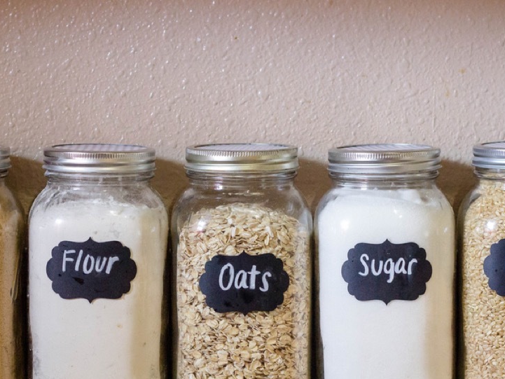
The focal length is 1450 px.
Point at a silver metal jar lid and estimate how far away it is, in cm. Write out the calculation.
Pixel: (99, 158)
Edges: (43, 158), (154, 159)
Span in the image = sqrt((154 - 43)**2 + (159 - 158)**2) = 111 px
Actual span ~ 8.6 cm
Depth = focal length * actual span / span in the image = 1450 * 8.6 / 111 = 112.3 cm
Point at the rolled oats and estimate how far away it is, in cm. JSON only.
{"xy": [241, 345], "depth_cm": 112.6}
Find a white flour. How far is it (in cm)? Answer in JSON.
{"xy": [98, 331], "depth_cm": 112.9}
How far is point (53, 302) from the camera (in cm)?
113.4
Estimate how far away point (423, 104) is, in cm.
121.7
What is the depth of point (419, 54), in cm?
121.3
